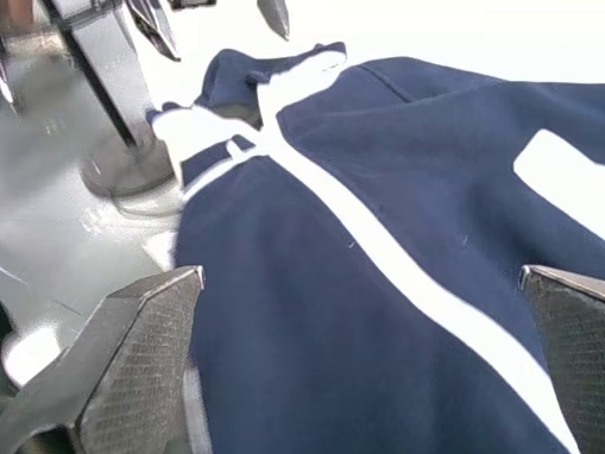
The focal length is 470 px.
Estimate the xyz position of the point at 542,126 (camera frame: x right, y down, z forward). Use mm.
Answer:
(127, -53, 242)

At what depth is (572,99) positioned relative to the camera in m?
0.247

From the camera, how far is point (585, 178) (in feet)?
0.716

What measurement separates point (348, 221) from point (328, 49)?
20.5cm

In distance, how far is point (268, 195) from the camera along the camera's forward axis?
0.250 metres

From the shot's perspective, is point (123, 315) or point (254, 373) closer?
point (123, 315)

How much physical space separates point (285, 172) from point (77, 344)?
0.200m

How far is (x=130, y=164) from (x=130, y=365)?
1095mm

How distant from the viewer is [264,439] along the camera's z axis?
0.161 metres

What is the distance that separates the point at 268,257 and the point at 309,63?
0.652ft

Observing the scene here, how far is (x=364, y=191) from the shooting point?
9.47 inches

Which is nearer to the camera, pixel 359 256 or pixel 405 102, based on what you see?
pixel 359 256

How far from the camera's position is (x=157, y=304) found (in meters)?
0.082

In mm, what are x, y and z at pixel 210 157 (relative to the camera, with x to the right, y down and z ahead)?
(-56, -42, 291)

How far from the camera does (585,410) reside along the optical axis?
0.253 feet

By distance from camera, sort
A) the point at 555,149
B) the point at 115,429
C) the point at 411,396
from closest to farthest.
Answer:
the point at 115,429 → the point at 411,396 → the point at 555,149

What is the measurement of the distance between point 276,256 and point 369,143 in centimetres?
9.4

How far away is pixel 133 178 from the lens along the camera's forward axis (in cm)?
106.1

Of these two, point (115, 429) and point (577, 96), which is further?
point (577, 96)

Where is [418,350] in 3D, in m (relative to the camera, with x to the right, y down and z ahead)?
(0.042, 0.045, 0.167)

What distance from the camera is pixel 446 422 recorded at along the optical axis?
14.4 cm

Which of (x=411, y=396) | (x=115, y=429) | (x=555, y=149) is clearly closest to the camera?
(x=115, y=429)

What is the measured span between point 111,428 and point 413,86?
0.292 meters
